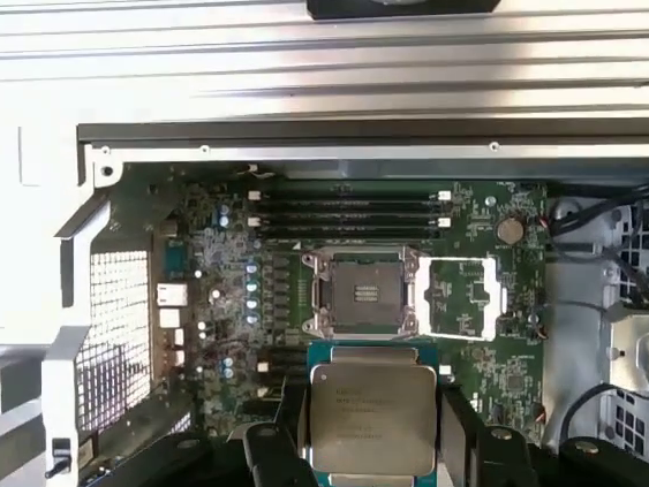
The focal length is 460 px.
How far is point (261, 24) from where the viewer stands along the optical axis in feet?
0.734

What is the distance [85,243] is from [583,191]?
0.369 metres

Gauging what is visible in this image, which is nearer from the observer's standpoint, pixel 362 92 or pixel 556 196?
pixel 362 92

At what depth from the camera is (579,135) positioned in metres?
0.212

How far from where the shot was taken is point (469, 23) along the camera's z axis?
217 millimetres

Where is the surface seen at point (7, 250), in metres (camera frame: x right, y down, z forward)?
(-0.287, 0.006, 0.417)

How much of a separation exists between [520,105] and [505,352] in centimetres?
22.2

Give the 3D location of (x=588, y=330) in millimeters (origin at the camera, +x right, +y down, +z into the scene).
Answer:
(223, 74, 373)

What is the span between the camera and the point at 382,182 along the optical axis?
1.208 ft

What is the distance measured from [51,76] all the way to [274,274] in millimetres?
200

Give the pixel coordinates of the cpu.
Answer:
(372, 426)

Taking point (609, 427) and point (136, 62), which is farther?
point (609, 427)

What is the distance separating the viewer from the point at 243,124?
0.224 meters

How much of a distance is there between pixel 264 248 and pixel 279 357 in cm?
9.0

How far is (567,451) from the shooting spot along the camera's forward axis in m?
0.106

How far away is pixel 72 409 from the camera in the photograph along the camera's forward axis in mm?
232

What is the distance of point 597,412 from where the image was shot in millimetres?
374

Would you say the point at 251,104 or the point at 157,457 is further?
the point at 251,104
